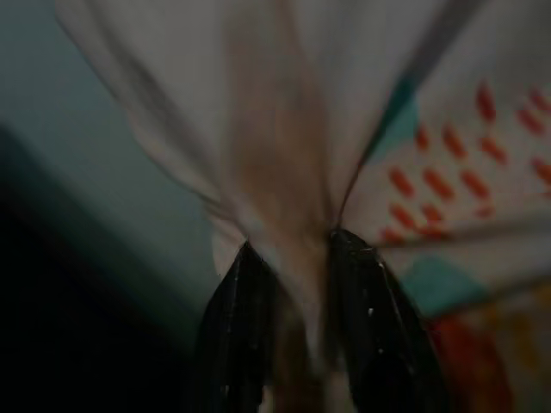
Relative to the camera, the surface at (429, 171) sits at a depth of 97 mm.
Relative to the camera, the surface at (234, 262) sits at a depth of 81 mm.
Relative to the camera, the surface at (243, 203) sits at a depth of 79 mm.
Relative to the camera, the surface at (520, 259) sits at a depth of 88 mm.
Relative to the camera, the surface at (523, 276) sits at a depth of 88 mm.
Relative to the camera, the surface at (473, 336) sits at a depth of 92 mm.
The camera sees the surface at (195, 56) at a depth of 82 mm.
